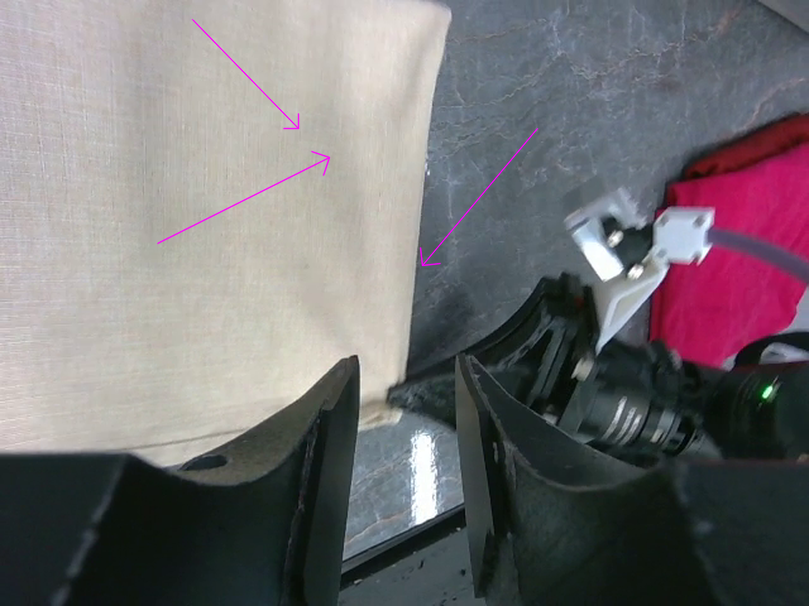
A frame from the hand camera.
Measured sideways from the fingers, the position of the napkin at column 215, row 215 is 0.091 meters to the left.
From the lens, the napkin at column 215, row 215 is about 0.234 meters away.
